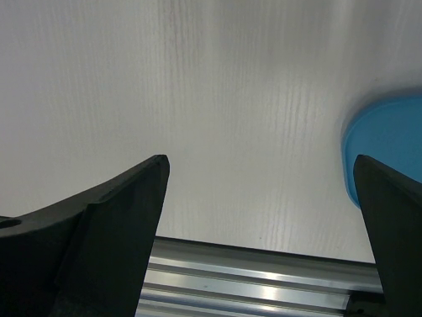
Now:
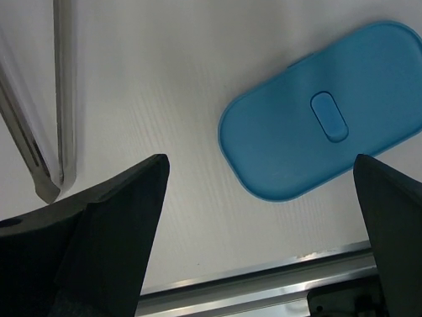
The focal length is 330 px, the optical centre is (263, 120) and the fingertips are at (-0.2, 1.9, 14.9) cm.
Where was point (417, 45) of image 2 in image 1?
out of view
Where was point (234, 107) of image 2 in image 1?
[379, 107]
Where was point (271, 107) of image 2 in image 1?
[418, 123]
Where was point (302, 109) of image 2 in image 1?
out of view
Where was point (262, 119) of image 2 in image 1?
[402, 132]
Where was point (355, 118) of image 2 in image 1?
out of view
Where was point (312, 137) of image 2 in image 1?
out of view
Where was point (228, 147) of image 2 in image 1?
[350, 148]
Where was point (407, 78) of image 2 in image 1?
out of view
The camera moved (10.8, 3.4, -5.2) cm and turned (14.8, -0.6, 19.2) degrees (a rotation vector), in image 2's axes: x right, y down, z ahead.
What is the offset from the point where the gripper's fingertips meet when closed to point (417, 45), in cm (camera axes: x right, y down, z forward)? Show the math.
Same point in image 1: out of view, so can't triangulate
Estimated depth ~ 26.6 cm
Right of the camera = (x - centre x) * depth / focal length = (417 - 263) * 26.6 / 330 = 12.4 cm
Down from the camera = (y - centre y) * depth / focal length = (45 - 120) * 26.6 / 330 = -6.0 cm
From the fingertips = (right, down, depth) - fingertips = (12.4, -6.0, 26.6) - (-0.2, 1.9, 14.9) = (12.6, -7.9, 11.7) cm
Between the fingers? no
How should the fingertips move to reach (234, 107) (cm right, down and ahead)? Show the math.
Same point in image 1: (379, 107)
Lens distortion: small
With the camera's turn undone = (379, 107) rotated by (-14.8, 0.6, -19.2) degrees = (387, 153)
Shift in x = 387 - 234 = 153 px
Pixels from centre = 387 - 263 = 124 px
Depth = (focal length * move right - pixels from centre * move ahead) / shift = (330 * 10.8 - 124 * (-5.2)) / 153 = (3564 - (-644.8)) / 153 = 4208.8 / 153 = 27.5 cm
Right of the camera = (x - centre x) * depth / focal length = (234 - 263) * 27.5 / 330 = -2.4 cm
Down from the camera = (y - centre y) * depth / focal length = (107 - 120) * 27.5 / 330 = -1.1 cm
From the fingertips = (right, down, depth) - fingertips = (-2.4, -1.1, 27.5) - (-0.2, 1.9, 14.9) = (-2.2, -3.0, 12.6) cm
Between the fingers? no
